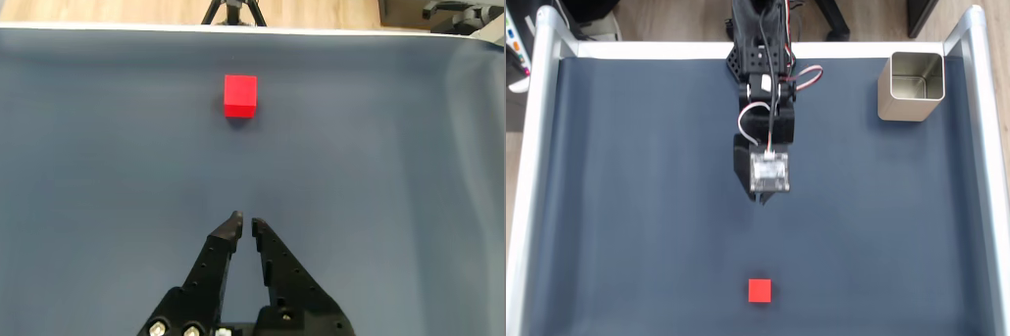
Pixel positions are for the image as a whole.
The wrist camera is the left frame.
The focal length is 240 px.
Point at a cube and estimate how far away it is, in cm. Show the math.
Position in the image: (239, 95)
Edge pixels: (240, 74), (240, 118)
Apparent size = 118 − 74 = 44 px
True size ≈ 4.0 cm
Depth = focal length × true size / apparent size = 240 × 4.0 / 44 = 21.8 cm
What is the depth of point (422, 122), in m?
0.252
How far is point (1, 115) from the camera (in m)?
0.235
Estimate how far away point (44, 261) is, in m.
0.218
